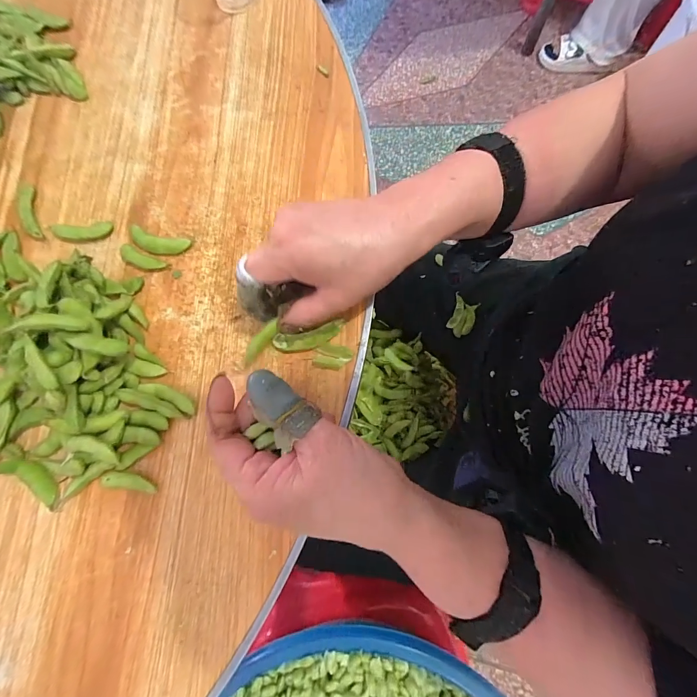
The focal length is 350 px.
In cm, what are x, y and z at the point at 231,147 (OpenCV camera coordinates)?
(-10.6, -18.3, 31.8)

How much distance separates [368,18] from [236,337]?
1435 millimetres

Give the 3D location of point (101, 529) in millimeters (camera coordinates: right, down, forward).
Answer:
(-182, 133, 256)

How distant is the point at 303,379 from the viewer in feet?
0.89

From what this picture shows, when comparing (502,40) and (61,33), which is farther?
(502,40)

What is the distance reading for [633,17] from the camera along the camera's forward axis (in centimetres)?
96.0

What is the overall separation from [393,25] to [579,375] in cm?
145.6

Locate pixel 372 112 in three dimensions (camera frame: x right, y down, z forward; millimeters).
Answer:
(77, -771, 1138)

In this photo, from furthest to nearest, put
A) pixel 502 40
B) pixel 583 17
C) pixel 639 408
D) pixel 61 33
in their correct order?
pixel 502 40
pixel 583 17
pixel 61 33
pixel 639 408

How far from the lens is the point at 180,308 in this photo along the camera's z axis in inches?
11.35

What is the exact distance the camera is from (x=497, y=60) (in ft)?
3.76

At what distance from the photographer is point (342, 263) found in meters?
0.21

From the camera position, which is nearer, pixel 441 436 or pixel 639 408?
pixel 639 408

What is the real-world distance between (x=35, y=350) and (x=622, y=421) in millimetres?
376

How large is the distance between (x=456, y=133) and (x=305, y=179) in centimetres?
103.5

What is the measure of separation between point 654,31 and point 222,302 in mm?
1518

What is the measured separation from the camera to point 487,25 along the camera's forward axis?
1.18m

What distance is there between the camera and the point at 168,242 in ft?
0.96

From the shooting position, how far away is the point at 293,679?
335 mm

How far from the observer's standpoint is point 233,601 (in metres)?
0.24

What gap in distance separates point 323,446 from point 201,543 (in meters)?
0.14

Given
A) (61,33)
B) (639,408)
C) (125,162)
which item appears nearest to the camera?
(639,408)

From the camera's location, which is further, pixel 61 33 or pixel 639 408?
pixel 61 33
